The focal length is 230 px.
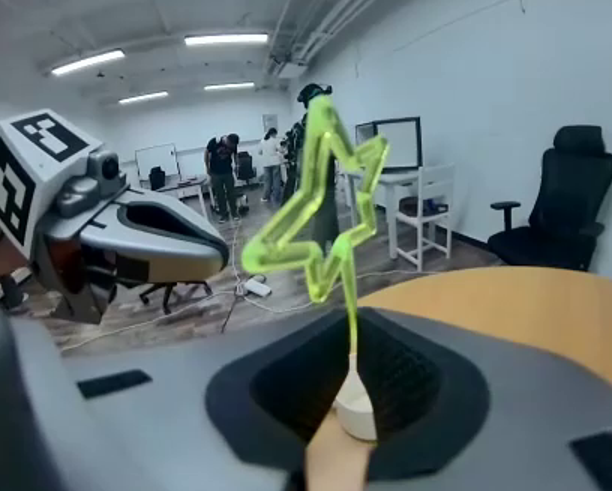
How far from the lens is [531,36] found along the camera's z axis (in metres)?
0.637

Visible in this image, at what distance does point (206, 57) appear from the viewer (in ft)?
12.944

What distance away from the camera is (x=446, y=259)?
1873 mm

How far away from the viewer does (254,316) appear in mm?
1730

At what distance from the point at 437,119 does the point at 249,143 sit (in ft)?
16.479

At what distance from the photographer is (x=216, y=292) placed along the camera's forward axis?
2053mm

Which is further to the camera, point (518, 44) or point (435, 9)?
point (435, 9)

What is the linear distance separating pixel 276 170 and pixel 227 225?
1.733 meters

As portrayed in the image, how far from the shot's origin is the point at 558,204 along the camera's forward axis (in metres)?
0.895

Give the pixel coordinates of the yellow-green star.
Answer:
(315,210)

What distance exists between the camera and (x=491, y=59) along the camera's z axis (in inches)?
39.97

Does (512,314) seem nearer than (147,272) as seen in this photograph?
No

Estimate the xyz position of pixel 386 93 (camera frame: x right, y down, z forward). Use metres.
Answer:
(0.992, -1.937, 2.357)

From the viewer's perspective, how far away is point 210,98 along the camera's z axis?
495.4cm

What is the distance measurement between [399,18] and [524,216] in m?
2.553

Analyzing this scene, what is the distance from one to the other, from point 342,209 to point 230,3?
3.951 metres

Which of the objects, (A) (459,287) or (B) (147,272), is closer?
(B) (147,272)

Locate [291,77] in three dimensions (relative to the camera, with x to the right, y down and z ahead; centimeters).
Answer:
(-49.3, -393.4, 450.1)
